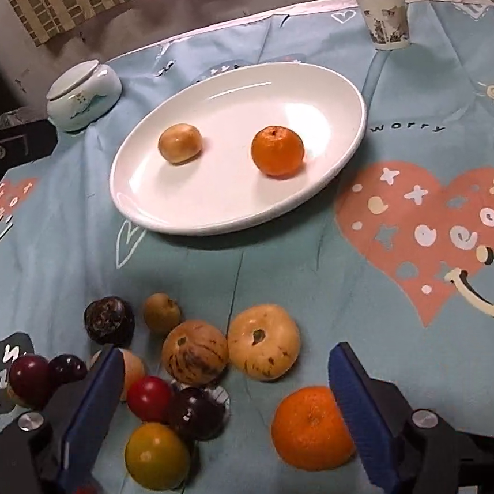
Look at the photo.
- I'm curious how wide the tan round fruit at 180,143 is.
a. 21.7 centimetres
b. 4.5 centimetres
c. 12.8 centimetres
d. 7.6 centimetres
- b
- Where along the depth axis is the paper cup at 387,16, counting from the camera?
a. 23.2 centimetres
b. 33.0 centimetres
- b
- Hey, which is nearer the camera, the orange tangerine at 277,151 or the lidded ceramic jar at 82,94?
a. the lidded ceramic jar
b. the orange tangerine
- b
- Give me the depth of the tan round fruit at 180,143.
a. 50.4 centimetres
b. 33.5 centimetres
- b
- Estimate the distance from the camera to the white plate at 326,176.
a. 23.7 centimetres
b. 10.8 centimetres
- a
